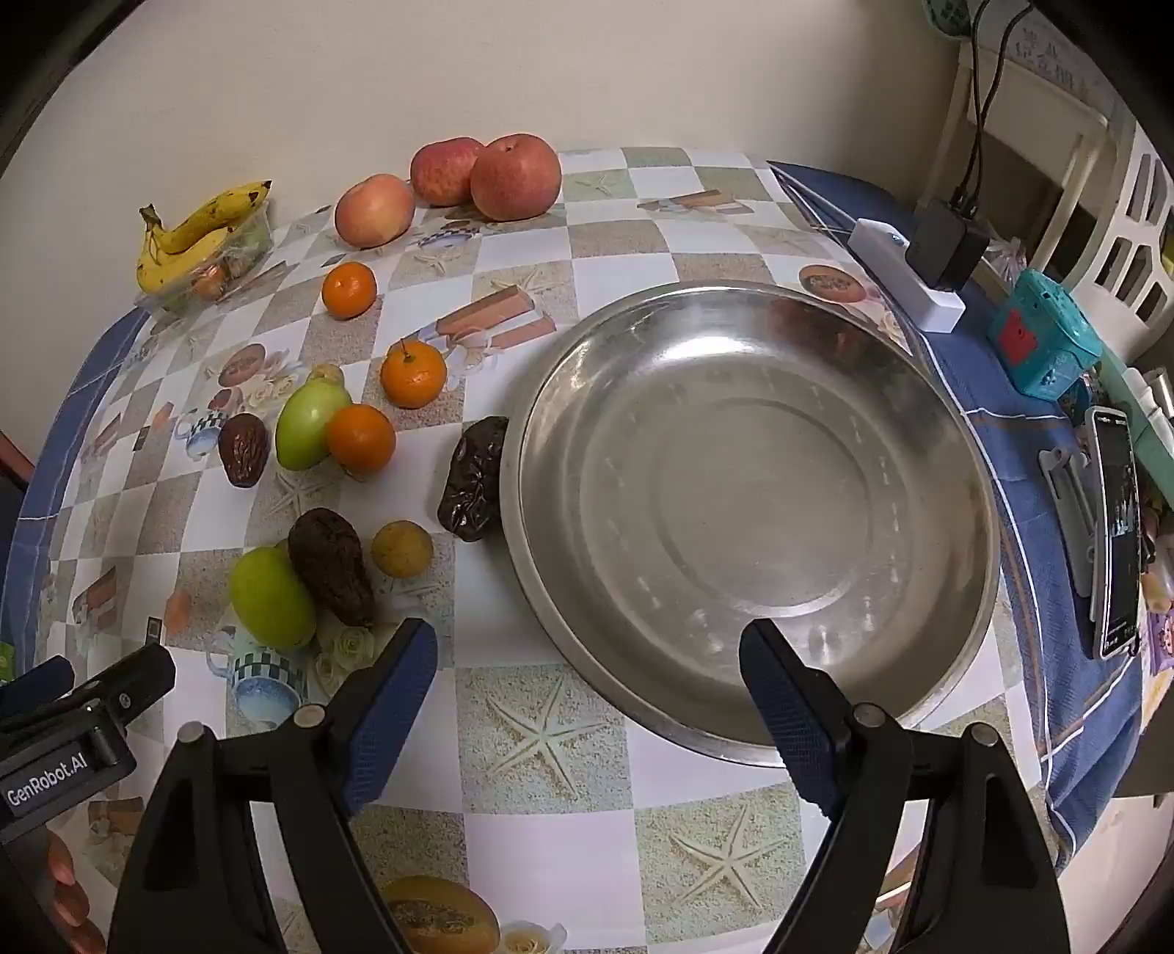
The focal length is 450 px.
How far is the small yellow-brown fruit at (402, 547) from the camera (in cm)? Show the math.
Real span ≈ 2.5 cm
Opposite edges: (402, 519), (402, 579)
Span in pixels = 579 − 519 = 60 px
Distance = focal length × real span ÷ span in pixels = 450 × 2.5 ÷ 60 = 18.8 cm
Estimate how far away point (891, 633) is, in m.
0.164
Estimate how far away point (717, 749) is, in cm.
12.5
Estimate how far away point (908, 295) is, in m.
0.254
